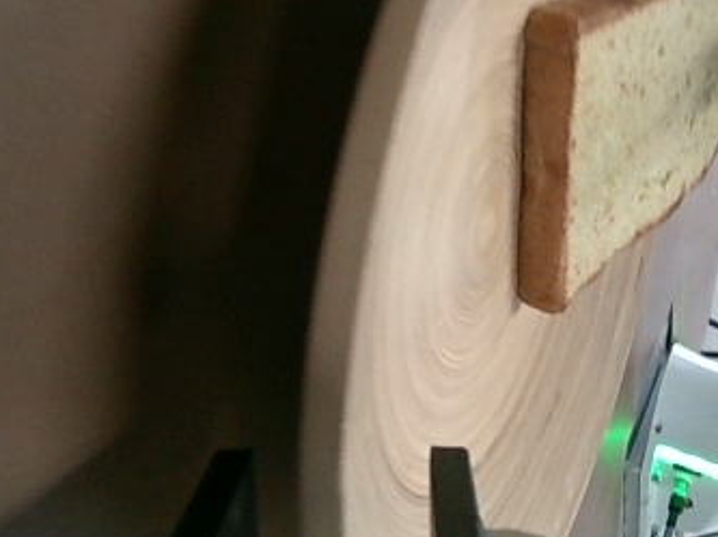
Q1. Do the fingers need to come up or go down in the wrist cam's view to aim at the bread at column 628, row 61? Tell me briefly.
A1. Up, in its own frame.

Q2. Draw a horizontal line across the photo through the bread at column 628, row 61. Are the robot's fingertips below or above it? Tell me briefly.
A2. The robot's fingertips appear below the bread at column 628, row 61 in the photo.

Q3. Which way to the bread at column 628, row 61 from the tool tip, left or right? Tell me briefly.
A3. Right, no doubt.

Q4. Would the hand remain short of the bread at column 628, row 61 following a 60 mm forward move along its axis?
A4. yes

